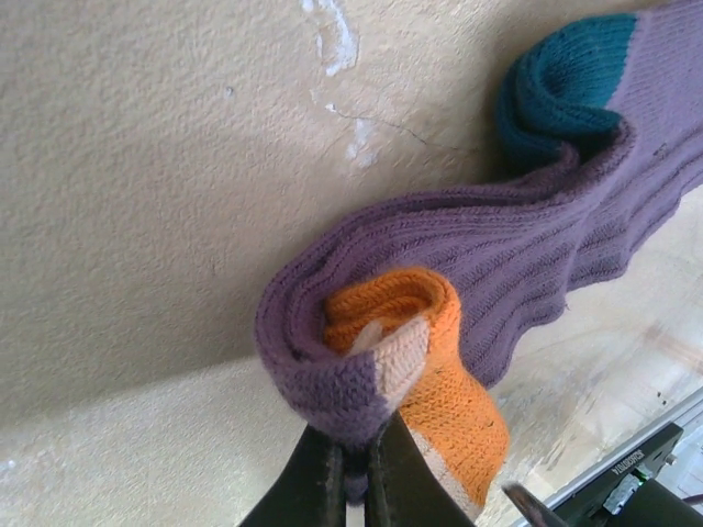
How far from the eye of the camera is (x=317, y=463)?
6.3 centimetres

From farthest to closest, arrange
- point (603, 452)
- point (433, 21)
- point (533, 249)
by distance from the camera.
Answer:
point (603, 452)
point (533, 249)
point (433, 21)

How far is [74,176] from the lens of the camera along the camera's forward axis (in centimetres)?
6.8

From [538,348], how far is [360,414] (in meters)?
0.142

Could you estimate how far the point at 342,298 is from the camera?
3.44 inches

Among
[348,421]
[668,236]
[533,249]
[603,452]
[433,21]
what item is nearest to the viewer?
[348,421]

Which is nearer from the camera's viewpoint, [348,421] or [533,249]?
[348,421]

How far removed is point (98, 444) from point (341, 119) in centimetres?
8.6

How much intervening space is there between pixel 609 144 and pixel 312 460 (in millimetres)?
97

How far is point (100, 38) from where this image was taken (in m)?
0.062

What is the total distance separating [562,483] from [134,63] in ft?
1.131

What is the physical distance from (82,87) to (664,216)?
7.36 inches

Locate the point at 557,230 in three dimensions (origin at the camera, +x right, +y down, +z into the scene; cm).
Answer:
(5.5, -0.8, 11.2)

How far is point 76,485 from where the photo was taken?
9.1cm

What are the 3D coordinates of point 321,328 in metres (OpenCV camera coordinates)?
(-0.005, 0.014, 0.088)

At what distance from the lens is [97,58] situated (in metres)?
0.063

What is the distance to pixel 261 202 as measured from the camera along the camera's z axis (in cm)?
8.7

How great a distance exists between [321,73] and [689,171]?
5.76 inches

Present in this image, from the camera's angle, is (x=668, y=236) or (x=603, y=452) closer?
(x=668, y=236)

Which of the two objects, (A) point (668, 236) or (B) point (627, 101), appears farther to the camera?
(A) point (668, 236)

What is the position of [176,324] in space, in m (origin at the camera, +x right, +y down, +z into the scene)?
(-0.035, 0.013, 0.088)

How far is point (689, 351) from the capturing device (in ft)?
1.065

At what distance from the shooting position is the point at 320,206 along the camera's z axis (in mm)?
95
